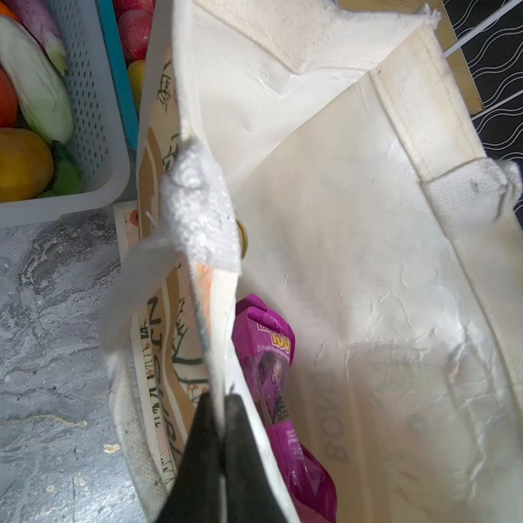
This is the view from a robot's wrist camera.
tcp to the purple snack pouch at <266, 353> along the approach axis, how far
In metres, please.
Around 0.132 m to go.

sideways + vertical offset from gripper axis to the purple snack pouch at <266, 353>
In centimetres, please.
It's 3.9 cm to the right and 11.1 cm down.

